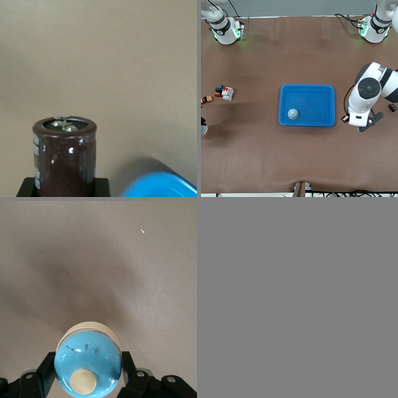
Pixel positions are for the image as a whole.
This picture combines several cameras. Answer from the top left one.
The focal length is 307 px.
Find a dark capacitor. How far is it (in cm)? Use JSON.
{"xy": [65, 186], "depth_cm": 13.3}
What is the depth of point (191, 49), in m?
0.313
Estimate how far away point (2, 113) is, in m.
0.336
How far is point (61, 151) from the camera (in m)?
0.130
